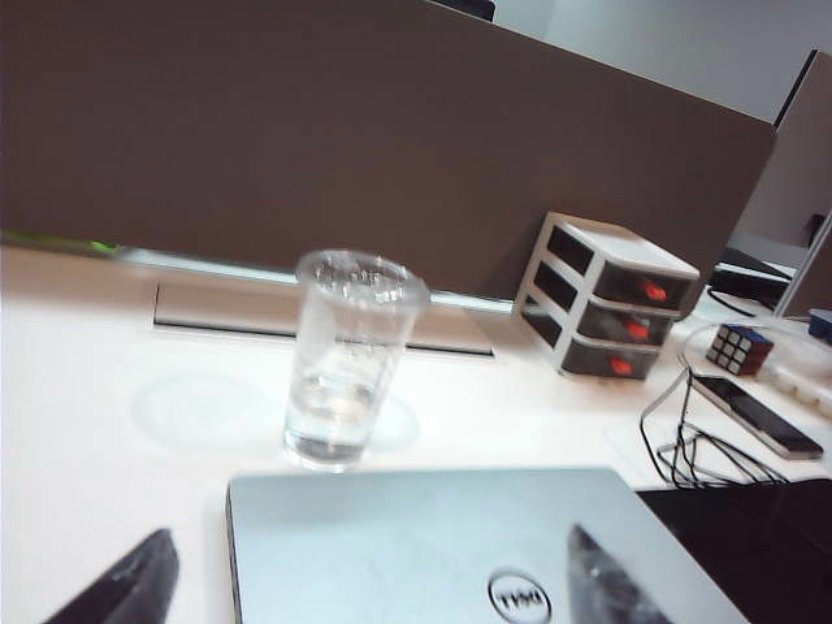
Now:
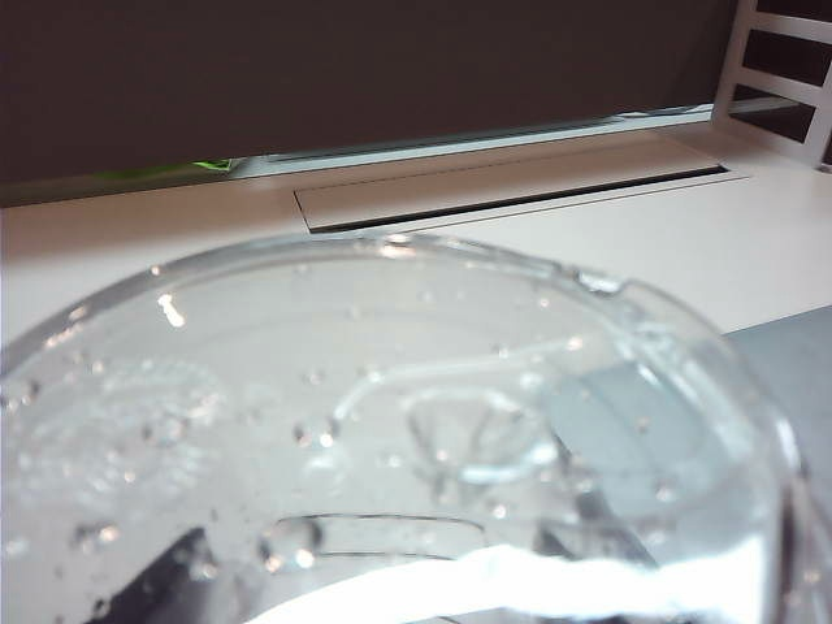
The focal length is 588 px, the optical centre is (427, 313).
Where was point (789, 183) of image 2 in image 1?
[529, 377]
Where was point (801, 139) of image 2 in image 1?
[553, 347]
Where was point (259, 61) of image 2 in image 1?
[162, 185]
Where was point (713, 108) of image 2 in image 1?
[513, 305]
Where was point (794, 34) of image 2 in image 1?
[561, 273]
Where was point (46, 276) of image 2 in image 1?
out of view
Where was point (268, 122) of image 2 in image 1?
[157, 227]
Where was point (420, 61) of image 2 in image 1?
[290, 216]
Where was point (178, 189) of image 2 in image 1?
[65, 257]
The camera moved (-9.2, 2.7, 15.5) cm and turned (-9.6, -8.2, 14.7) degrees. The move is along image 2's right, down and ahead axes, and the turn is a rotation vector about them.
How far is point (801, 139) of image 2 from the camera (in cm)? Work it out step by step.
In image 1: (553, 347)
Lens distortion: small
Without the rotation = (553, 347) rotated by (9.6, 8.2, -14.7) degrees = (637, 202)
Disparity in x = 637 − 801 = -164 px
Pixels from centre = 637 − 427 = 210 px
Depth = (focal length × move right − pixels from centre × move ahead) ÷ disparity = (588 × (-9.2) − 210 × 15.5) ÷ (-164) = (-5409.6 − 3255) ÷ (-164) = -8664.6 ÷ (-164) = 52.8 cm
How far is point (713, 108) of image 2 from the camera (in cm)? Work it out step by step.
In image 1: (513, 305)
Lens distortion: small
Without the rotation = (513, 305) rotated by (9.6, 8.2, -14.7) degrees = (585, 170)
Disparity in x = 585 − 713 = -128 px
Pixels from centre = 585 − 427 = 158 px
Depth = (focal length × move right − pixels from centre × move ahead) ÷ disparity = (588 × (-9.2) − 158 × 15.5) ÷ (-128) = (-5409.6 − 2449) ÷ (-128) = -7858.6 ÷ (-128) = 61.4 cm
